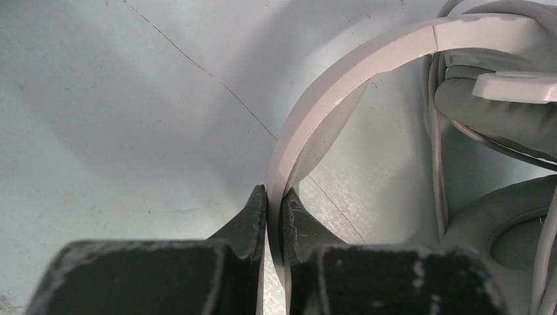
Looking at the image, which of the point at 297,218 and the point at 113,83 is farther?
the point at 113,83

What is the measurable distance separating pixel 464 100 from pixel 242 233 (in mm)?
119

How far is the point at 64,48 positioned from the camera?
0.139 meters

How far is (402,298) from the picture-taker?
0.101 ft

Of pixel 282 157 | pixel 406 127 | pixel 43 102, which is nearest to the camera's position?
pixel 282 157

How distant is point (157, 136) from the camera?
0.153 m

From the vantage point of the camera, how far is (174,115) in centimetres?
15.3

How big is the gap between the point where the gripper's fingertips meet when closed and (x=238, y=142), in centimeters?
3.7

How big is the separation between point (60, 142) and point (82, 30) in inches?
2.27

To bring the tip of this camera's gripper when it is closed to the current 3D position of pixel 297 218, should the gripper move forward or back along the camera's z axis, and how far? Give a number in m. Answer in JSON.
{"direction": "back", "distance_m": 0.050}

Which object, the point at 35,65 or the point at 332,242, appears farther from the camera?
the point at 35,65

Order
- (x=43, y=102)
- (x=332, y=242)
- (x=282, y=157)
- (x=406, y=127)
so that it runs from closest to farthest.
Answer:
(x=332, y=242) < (x=282, y=157) < (x=43, y=102) < (x=406, y=127)

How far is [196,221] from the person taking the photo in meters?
0.163

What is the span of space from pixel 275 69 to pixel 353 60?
0.061m

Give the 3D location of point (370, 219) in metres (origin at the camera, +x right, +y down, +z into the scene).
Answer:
(0.059, 0.040, 0.185)

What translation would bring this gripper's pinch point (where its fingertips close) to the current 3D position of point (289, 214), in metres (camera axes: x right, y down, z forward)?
(0.006, 0.003, -0.046)

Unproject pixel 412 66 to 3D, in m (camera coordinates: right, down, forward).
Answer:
(0.082, -0.057, 0.175)

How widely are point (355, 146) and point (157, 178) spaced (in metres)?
0.118

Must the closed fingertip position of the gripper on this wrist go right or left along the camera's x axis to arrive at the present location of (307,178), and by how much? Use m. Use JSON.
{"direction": "right", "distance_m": 0.019}

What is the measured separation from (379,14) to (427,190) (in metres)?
0.117

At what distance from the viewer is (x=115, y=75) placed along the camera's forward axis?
0.145 metres

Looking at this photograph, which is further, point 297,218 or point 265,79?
point 265,79

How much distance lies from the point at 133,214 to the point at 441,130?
0.197 m

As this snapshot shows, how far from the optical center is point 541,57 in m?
0.104

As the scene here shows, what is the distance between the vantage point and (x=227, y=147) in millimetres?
161

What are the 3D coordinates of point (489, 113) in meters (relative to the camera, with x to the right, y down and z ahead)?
(0.092, -0.020, 0.123)

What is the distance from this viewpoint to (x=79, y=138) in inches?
5.73
